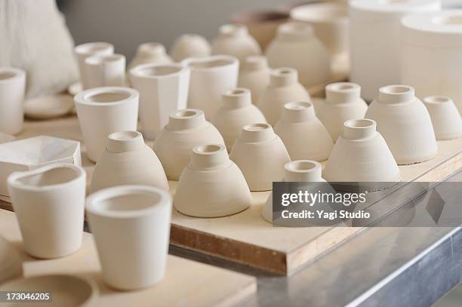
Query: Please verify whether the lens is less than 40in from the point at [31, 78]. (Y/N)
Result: N
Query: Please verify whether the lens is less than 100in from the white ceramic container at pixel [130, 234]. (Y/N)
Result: Y
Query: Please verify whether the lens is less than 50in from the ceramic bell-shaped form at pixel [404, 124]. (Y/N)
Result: N
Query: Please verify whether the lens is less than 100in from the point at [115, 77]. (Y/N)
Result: Y
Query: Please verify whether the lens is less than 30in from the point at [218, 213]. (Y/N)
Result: N
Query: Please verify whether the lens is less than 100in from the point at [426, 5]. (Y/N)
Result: Y
